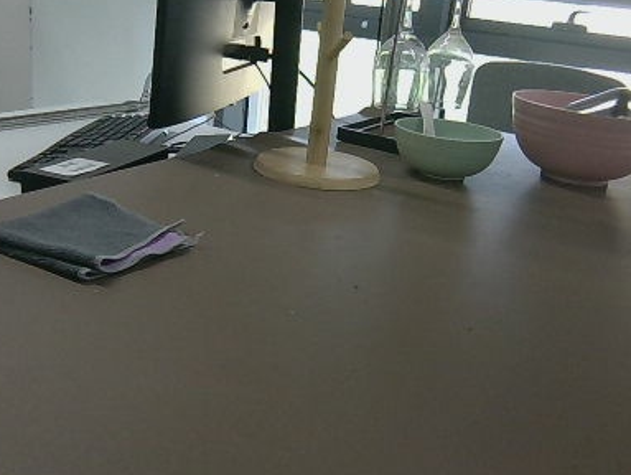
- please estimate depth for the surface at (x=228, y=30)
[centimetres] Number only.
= 106.5
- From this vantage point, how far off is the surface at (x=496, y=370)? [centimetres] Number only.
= 48.5
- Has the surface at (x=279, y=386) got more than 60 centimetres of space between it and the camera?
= No
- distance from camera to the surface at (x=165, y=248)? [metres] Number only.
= 0.611
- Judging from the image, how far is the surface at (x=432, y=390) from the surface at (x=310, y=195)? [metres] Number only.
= 0.399
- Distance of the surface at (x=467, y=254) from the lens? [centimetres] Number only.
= 68.6
